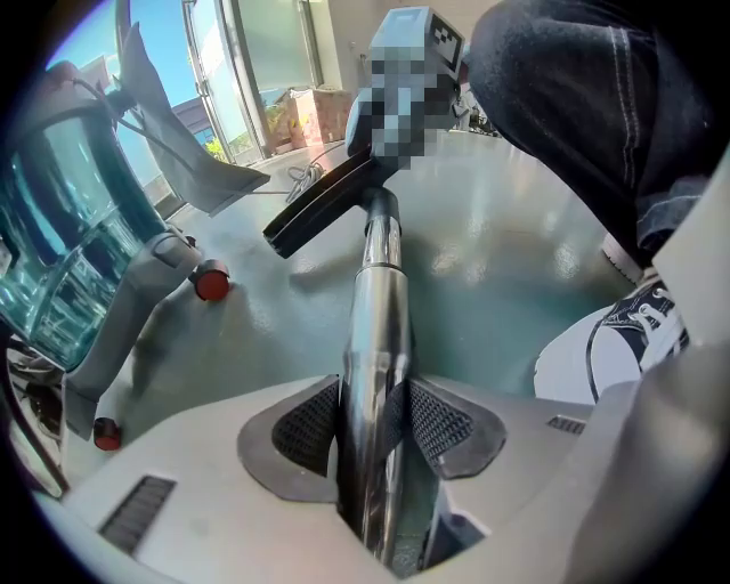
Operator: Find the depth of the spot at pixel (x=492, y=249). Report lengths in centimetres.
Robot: About 18.5 centimetres
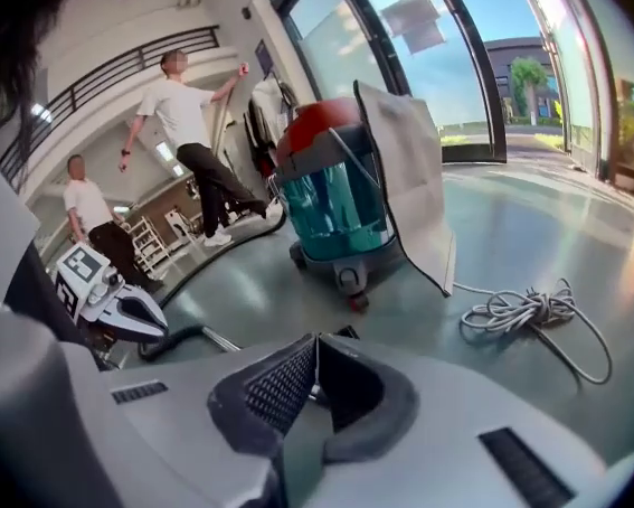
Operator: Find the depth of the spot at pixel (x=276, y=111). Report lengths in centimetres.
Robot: About 147.3 centimetres
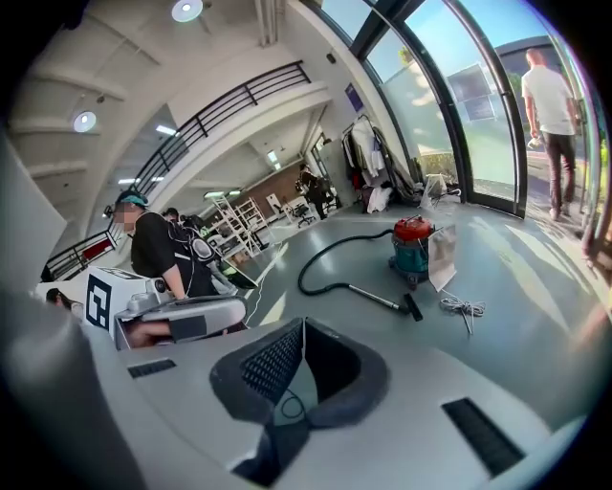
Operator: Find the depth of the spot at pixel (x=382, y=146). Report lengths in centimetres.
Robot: About 171.4 centimetres
